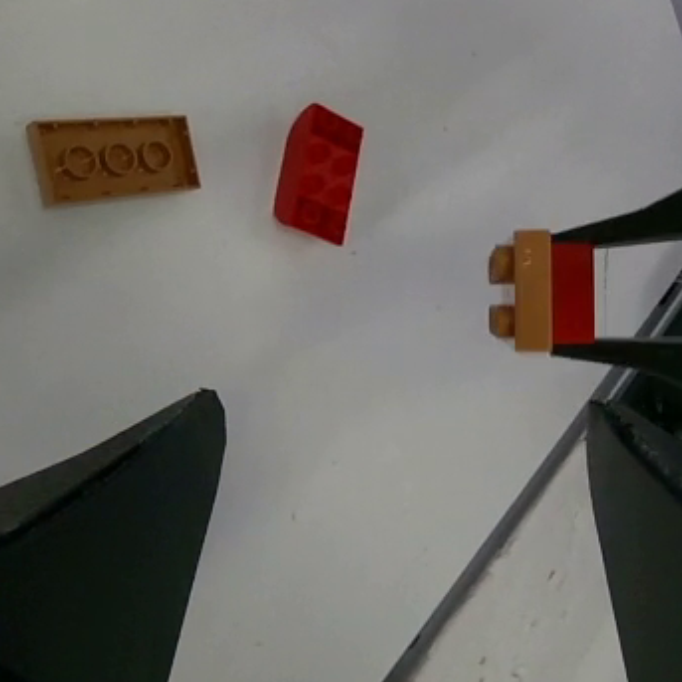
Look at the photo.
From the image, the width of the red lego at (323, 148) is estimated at 3.6 centimetres.
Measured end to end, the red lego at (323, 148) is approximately 6.1 centimetres.
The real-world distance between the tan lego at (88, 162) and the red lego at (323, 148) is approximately 11.0 centimetres.
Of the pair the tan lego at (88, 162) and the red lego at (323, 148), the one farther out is the red lego.
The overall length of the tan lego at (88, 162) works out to 6.4 centimetres.
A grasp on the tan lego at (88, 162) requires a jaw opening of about 3.1 centimetres.
